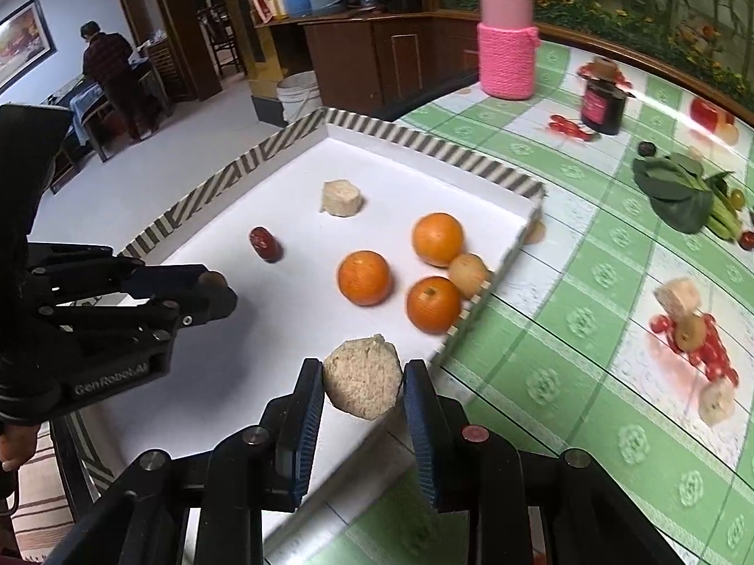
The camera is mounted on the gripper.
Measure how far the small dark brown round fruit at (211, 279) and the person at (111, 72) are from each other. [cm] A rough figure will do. 347 centimeters
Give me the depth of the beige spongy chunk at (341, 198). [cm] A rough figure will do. 25 centimeters
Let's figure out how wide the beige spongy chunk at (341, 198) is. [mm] 32 millimeters
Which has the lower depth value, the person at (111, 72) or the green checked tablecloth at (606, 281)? the green checked tablecloth
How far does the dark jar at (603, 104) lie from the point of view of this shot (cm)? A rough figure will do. 29 centimeters
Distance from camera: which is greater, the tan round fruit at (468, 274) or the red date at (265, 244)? the red date
